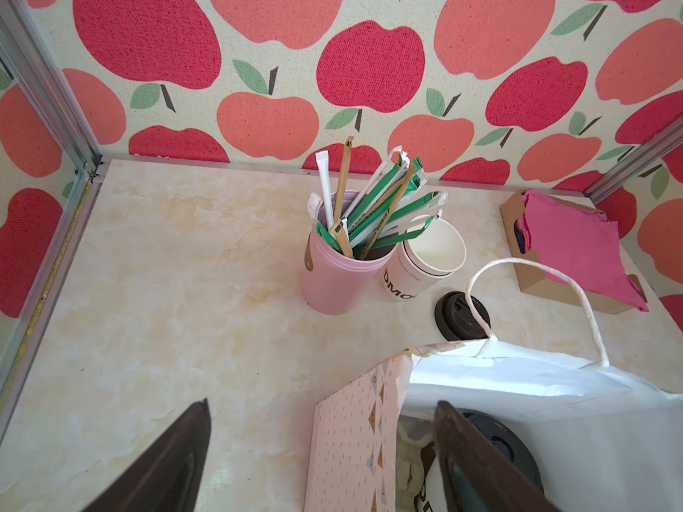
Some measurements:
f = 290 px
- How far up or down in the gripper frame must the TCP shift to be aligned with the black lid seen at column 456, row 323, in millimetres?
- down: 213 mm
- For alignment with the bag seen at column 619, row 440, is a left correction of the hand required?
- no
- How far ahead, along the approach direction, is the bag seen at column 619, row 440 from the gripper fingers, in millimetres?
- 73 mm
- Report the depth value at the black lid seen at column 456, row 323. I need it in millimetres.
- 456 mm
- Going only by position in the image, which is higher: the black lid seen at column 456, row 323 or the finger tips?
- the black lid seen at column 456, row 323
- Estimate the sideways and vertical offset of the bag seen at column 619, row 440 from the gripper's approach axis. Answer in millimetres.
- right: 234 mm, down: 136 mm
